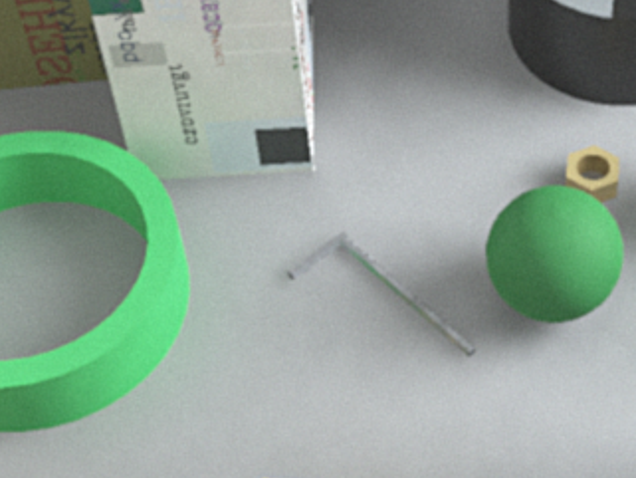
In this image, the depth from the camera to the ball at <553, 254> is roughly 438 millimeters.
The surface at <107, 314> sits 482 millimeters from the camera.
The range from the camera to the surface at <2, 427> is 458 millimeters.
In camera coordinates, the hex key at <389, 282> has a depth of 478 millimeters.
